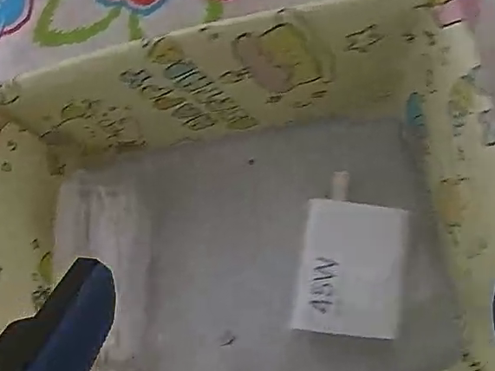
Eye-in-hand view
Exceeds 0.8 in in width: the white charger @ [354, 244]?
yes
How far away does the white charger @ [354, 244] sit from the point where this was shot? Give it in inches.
8
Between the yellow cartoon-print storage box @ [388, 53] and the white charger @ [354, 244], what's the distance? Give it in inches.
3
